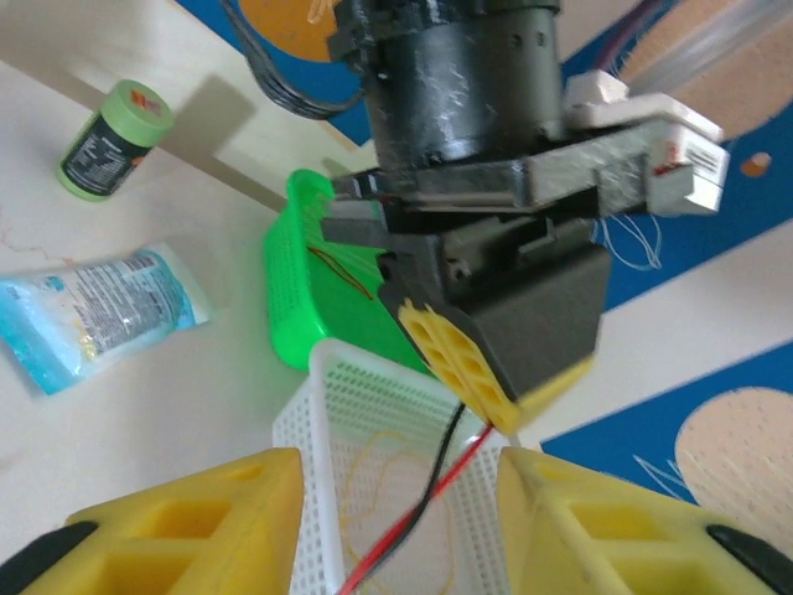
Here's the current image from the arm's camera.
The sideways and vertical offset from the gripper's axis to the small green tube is 21.4 cm to the left and 2.7 cm up.
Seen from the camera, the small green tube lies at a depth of 38.7 cm.
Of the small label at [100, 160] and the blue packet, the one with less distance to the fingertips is the blue packet.
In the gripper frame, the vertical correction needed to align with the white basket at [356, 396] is 24.7 cm down.
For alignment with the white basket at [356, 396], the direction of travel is left.
